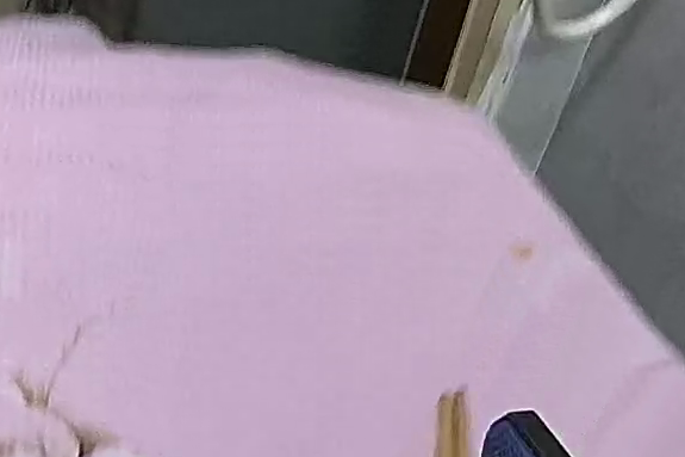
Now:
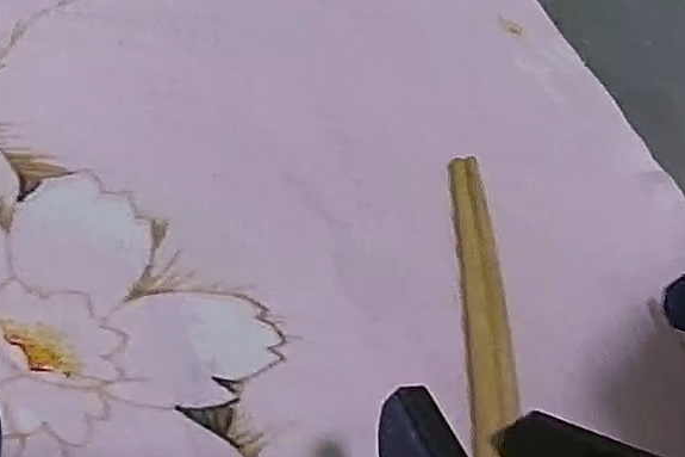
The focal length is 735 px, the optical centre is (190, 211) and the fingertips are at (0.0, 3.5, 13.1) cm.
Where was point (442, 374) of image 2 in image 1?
out of view
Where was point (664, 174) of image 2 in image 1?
[672, 359]
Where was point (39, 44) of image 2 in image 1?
[95, 341]
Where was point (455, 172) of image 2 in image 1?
[443, 406]
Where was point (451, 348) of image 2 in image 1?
out of view
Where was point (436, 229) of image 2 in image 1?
out of view
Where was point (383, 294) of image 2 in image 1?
out of view
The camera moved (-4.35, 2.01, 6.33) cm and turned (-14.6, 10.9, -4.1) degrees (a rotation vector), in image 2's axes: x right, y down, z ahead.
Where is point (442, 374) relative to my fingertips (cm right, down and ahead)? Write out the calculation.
Match in image 1: out of view, so can't triangulate
Depth by eye ≈ 16.8 cm
Right of the camera ≈ 6.1 cm
Down from the camera ≈ 4.0 cm
Offset = (right, down, depth) − fingertips = (6.1, 4.0, 16.8) − (0.0, 3.5, 13.1) = (6.1, 0.5, 3.7) cm
Between the fingers? no
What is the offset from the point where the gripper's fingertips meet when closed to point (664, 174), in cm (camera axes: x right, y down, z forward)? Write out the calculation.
Match in image 1: (672, 359)
Lens distortion: large, but it has little effect on this depth
Corrected for the turn = (672, 359) rotated by (14.6, -10.9, 4.1) degrees = (480, 190)
Shift in x = 480 − 664 = -184 px
Pixels from centre = 480 − 190 = 290 px
Depth = (focal length × move right − pixels from centre × move ahead) / shift = (735 × (-4.35) − 290 × 6.33) / (-184) = (-3197.25 − 1835.7) / (-184) = -5032.95 / (-184) = 27.4 cm
Right of the camera ≈ 20.9 cm
Down from the camera ≈ -1.6 cm
Offset = (right, down, depth) − fingertips = (20.9, -1.6, 27.4) − (0.0, 3.5, 13.1) = (20.9, -5.1, 14.3) cm
Between the fingers? no
